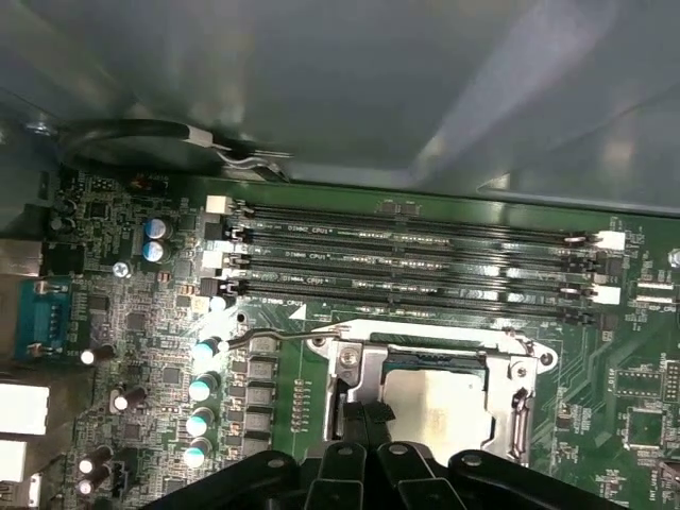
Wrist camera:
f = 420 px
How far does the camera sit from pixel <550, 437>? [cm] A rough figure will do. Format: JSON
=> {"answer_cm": 17}
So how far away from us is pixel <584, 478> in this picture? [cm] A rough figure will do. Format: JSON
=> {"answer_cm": 17}
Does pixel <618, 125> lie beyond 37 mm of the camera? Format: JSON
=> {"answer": true}
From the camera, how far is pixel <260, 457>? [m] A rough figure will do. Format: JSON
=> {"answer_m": 0.11}
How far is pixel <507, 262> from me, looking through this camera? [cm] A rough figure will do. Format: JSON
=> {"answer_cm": 17}
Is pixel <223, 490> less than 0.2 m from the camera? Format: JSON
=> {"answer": true}
